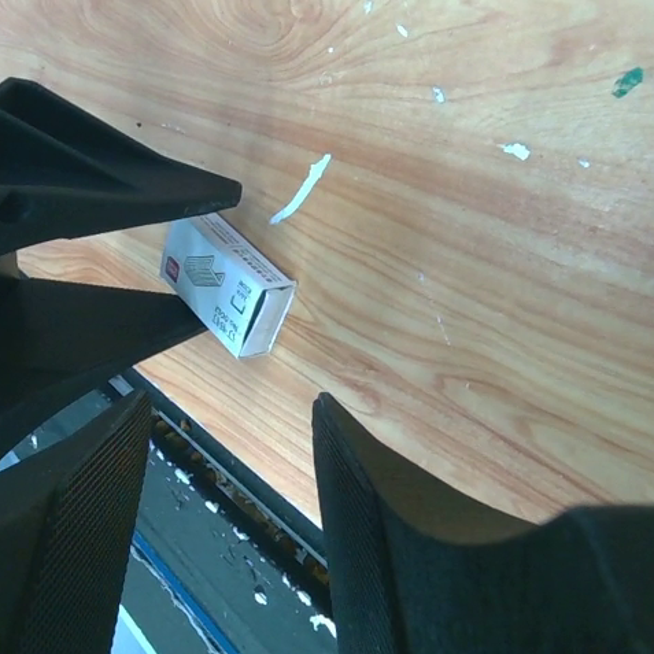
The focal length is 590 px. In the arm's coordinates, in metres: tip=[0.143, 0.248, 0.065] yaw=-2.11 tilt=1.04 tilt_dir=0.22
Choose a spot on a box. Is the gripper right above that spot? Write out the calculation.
Box: at (221, 274)
Going straight down, the gripper lands at: (364, 367)
Gap right in the image: about -0.050 m
Gap up in the image: about 0.026 m
Image right, in the arm's axes = (cos(yaw), sin(yaw)) = (cos(-2.11), sin(-2.11)) = (-0.513, -0.858)
Image up, in the arm's axes = (-sin(yaw), cos(yaw)) = (0.858, -0.513)
Move = gap right * image right + gap up * image up = -0.050 * (-0.513, -0.858) + 0.026 * (0.858, -0.513) = (0.048, 0.030) m
Target = tip + move = (0.143, 0.248) + (0.048, 0.030) = (0.191, 0.278) m
Length of the move = sqrt(0.048^2 + 0.030^2) = 0.057 m
Lined up (within 0.02 m)? 0.057 >= 0.02, so no
